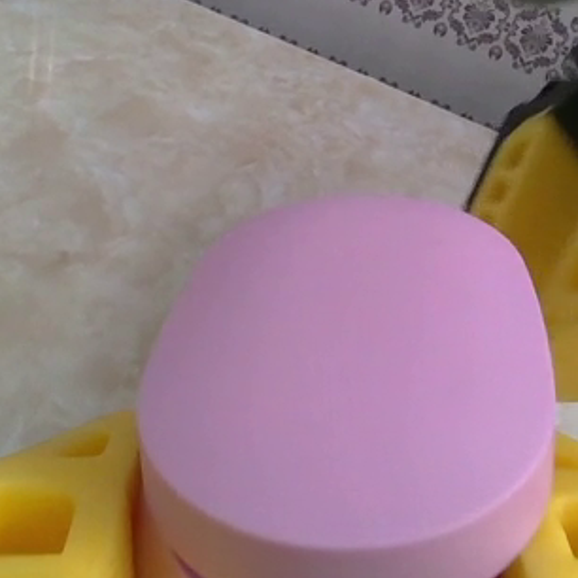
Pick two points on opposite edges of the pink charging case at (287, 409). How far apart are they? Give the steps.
Physical span: about 3.7 cm
Endpoints: (138, 409), (554, 409)
Apparent span = 554 - 138 = 416 px
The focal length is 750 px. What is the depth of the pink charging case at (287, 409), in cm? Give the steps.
Depth = focal length * physical span / apparent span = 750 * 3.7 / 416 = 6.7 cm
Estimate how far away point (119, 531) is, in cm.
6.6
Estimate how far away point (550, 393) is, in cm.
6.7
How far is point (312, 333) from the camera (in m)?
0.071
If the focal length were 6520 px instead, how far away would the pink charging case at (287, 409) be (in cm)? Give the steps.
Depth = focal length * physical span / apparent span = 6520 * 3.7 / 416 = 58.0 cm
